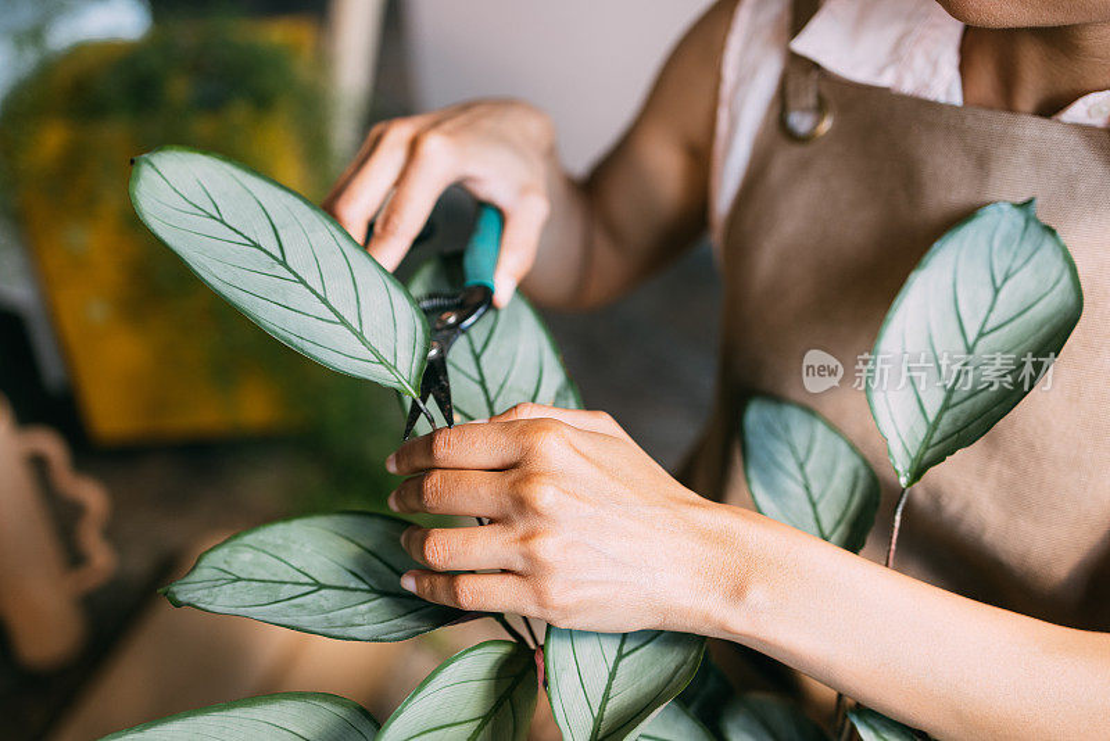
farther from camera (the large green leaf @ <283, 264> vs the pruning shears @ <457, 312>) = pruning shears
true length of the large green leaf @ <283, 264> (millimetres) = 146
